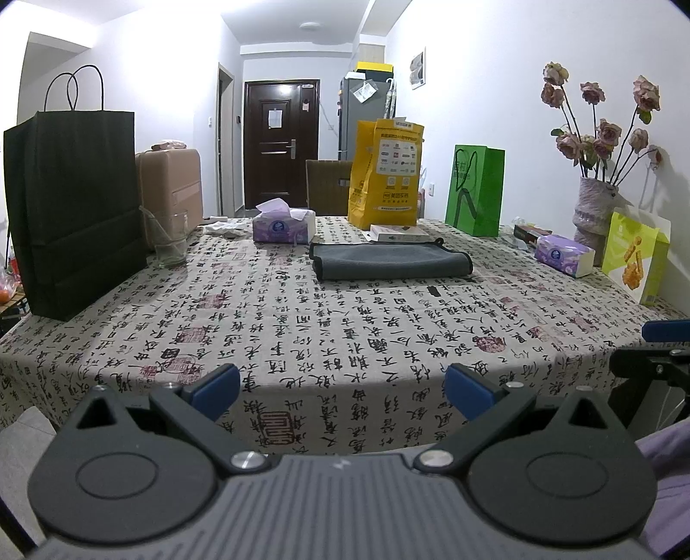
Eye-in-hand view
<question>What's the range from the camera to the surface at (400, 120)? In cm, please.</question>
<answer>Roughly 74.4 centimeters.</answer>
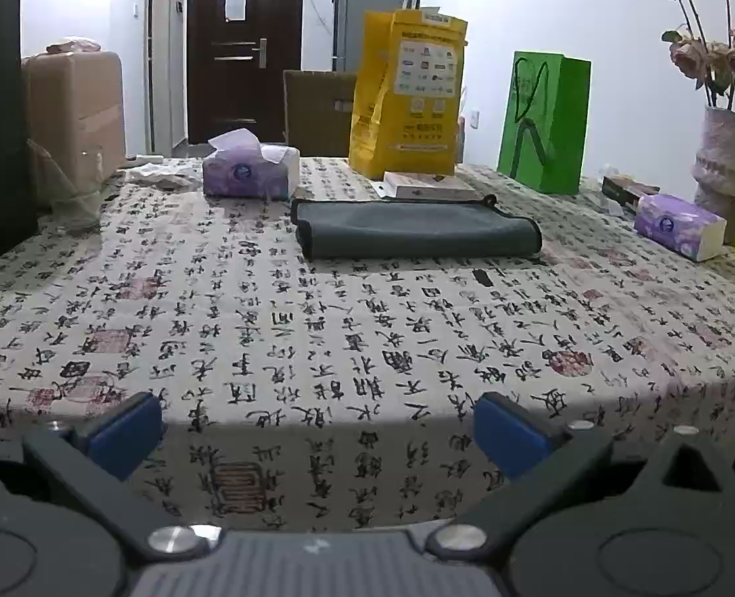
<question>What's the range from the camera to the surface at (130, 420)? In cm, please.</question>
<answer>Roughly 11.3 centimeters.</answer>
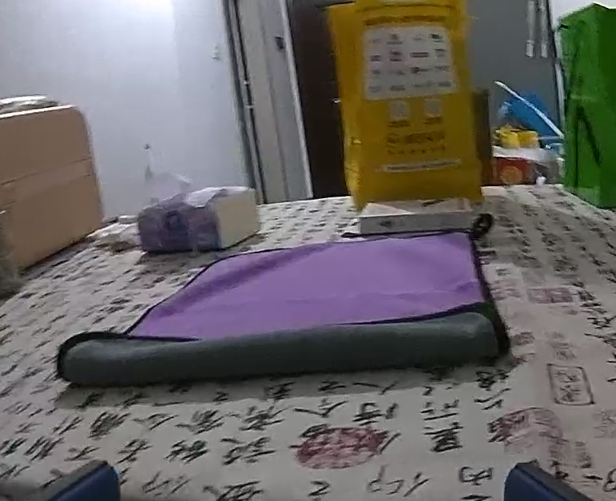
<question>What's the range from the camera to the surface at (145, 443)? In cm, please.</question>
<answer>Roughly 30.4 centimeters.</answer>
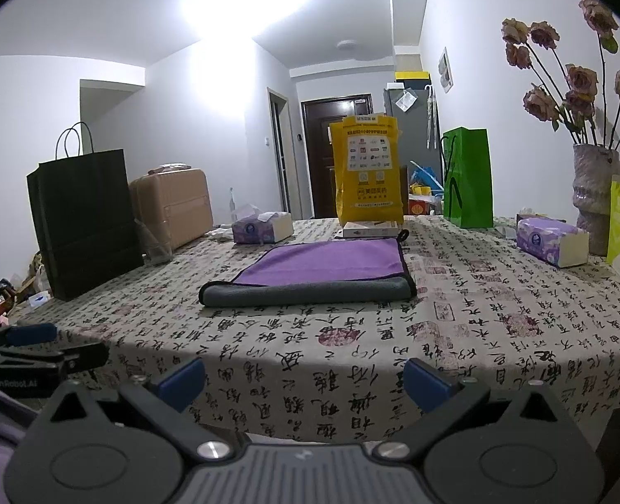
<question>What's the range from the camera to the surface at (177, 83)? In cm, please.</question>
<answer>Roughly 301.4 centimeters.</answer>
